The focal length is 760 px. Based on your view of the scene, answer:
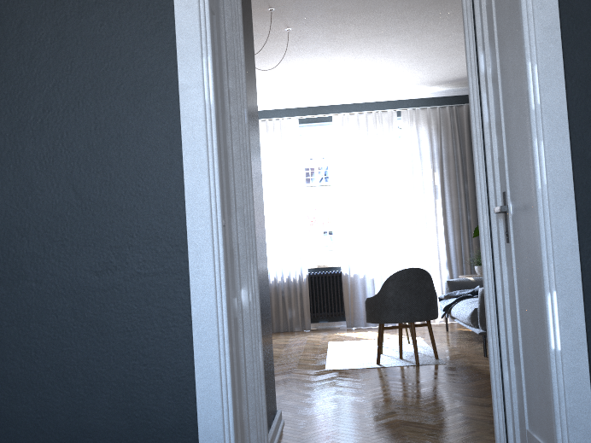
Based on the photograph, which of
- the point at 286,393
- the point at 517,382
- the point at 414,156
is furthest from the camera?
the point at 414,156

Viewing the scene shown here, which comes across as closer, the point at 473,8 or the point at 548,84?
the point at 548,84

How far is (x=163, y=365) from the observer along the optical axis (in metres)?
2.35

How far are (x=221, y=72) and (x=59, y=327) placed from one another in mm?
1343

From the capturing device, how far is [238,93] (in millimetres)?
3303

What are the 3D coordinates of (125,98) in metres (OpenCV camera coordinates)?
(-0.54, -0.39, 2.39)

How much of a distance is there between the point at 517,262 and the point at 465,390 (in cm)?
231

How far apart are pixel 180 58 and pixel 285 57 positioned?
5.50 metres

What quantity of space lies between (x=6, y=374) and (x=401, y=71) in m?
6.98

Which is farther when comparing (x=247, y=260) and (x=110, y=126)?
(x=247, y=260)

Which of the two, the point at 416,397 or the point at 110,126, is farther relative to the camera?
the point at 416,397

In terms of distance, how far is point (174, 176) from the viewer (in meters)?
2.37

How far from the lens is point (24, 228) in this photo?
2390 mm

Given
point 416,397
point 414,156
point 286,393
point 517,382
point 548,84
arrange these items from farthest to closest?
point 414,156 > point 286,393 > point 416,397 > point 517,382 > point 548,84

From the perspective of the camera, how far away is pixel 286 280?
9814 mm

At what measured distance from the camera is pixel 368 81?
905 centimetres

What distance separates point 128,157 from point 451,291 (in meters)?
6.63

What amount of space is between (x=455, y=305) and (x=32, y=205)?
19.9 ft

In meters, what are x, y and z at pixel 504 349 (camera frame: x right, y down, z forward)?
(0.87, 0.54, 3.17)

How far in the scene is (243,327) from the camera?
3242 mm

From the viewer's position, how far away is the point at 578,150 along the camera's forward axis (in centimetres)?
230

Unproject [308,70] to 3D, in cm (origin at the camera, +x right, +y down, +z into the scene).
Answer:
(15, -166, 833)

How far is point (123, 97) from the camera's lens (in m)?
2.39
